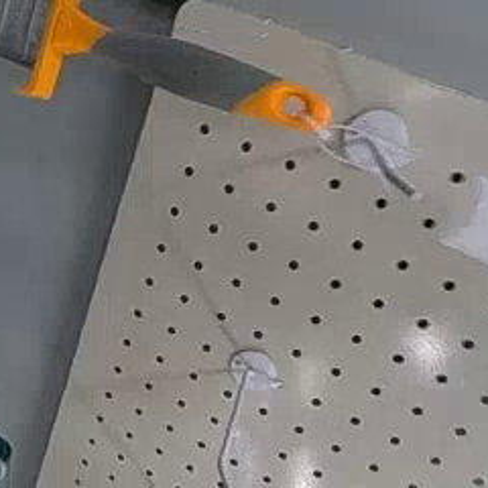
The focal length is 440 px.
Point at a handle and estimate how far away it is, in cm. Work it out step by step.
Position in the image: (206, 76)
Opposite edges: (205, 102), (221, 56)
Size in the image = sqrt((221 - 205)^2 + (102 - 56)^2) = 49 px
Physical size: about 1.7 cm
Depth = focal length * physical size / size in the image = 440 * 1.7 / 49 = 15.3 cm
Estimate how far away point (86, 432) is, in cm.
39.3
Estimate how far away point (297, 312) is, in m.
0.29
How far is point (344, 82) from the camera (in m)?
0.24
